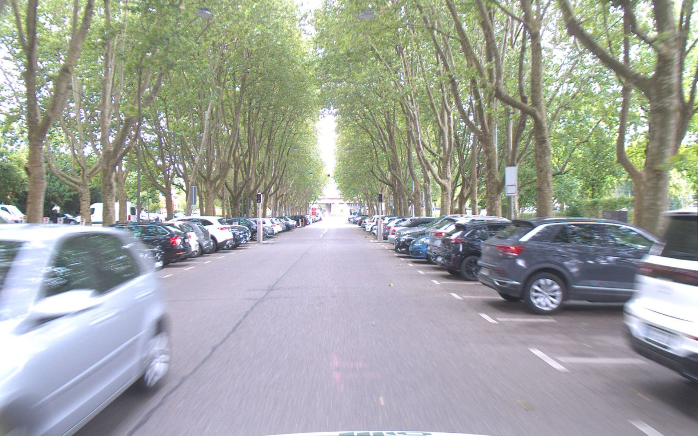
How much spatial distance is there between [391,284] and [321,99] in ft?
197

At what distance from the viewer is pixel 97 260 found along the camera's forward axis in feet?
15.3

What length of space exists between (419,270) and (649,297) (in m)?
11.4

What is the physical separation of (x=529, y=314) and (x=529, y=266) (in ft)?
2.37

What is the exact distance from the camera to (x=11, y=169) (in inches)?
2513

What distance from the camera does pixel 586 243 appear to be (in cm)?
950

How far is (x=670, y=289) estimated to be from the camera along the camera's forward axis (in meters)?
4.89

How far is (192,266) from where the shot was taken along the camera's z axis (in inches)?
750

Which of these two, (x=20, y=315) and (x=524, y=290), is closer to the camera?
(x=20, y=315)

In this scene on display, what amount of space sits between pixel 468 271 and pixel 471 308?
4786 mm

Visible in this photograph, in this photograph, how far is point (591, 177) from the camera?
1845 inches

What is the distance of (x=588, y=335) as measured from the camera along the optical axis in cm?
774

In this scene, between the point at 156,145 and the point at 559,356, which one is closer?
the point at 559,356

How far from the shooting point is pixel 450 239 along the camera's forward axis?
1494 centimetres

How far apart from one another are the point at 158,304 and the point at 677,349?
427 cm

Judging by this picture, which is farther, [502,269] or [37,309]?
[502,269]

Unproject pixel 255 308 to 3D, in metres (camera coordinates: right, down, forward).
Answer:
(-1.64, 1.48, 9.67)

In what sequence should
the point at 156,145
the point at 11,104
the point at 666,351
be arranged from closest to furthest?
the point at 666,351, the point at 11,104, the point at 156,145

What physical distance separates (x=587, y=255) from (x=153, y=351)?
23.0 ft

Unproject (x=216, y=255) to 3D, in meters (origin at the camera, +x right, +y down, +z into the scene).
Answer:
(-5.74, 1.65, 24.49)

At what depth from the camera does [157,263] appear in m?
5.58

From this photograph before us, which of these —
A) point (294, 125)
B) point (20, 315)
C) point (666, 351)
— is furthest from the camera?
point (294, 125)

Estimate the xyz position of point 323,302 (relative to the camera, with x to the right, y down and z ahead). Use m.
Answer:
(-0.56, 1.50, 10.53)
